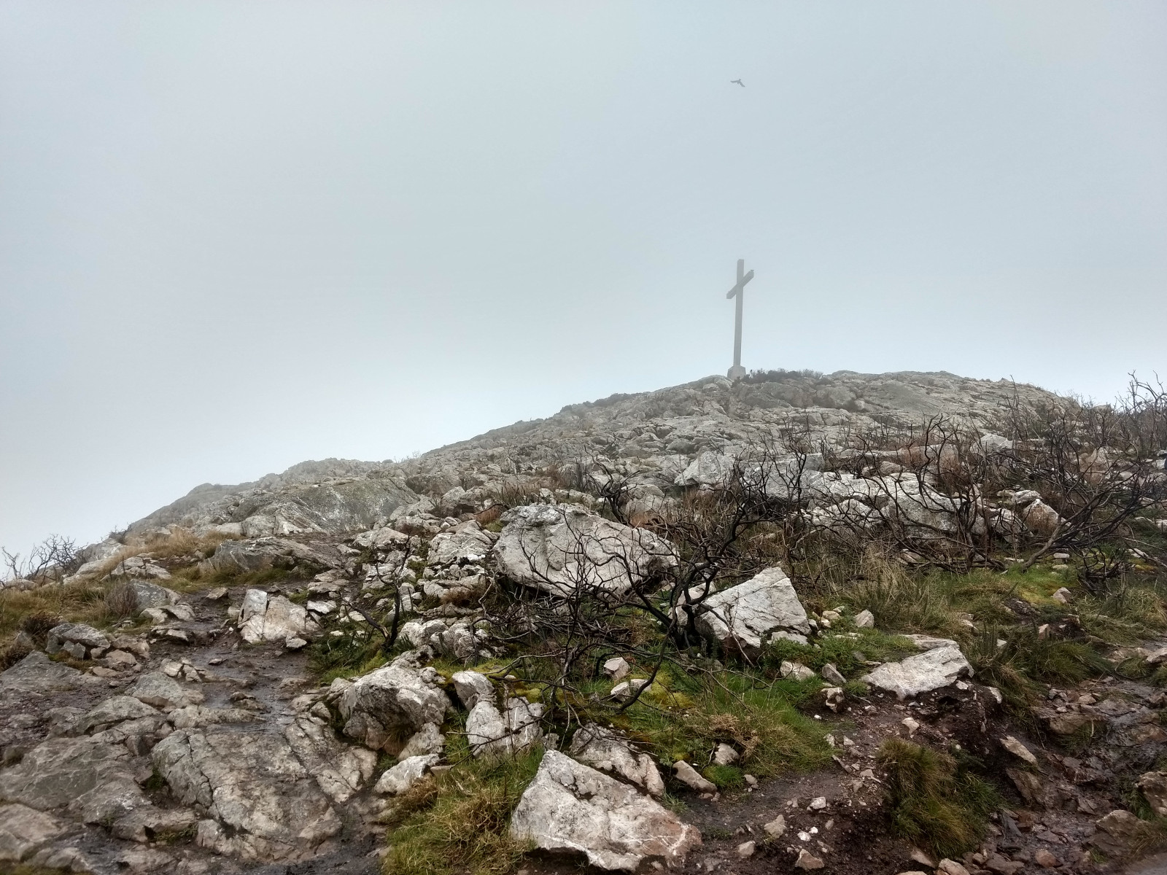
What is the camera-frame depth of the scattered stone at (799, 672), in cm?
425.8
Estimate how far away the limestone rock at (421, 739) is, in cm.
378.1
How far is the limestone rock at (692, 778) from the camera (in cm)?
326.4
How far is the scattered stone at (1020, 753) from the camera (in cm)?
345.9
